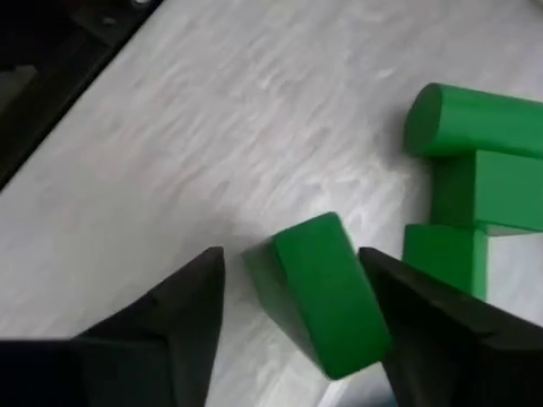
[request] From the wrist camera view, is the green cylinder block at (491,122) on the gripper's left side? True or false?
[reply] false
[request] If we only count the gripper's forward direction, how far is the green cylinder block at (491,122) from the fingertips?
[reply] 5.4 cm
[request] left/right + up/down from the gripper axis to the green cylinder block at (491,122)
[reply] right: 8.7 cm, up: 3.4 cm
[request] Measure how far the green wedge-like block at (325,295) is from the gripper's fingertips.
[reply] 4.2 cm
